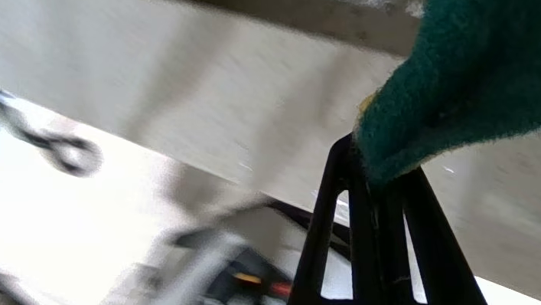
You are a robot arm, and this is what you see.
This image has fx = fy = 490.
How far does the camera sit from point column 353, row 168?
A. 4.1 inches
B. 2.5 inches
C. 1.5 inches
A
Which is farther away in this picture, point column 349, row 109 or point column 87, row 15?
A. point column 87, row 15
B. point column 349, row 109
A
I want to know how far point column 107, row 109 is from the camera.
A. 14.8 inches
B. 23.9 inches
A
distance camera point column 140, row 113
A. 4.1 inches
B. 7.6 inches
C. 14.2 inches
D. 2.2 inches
C
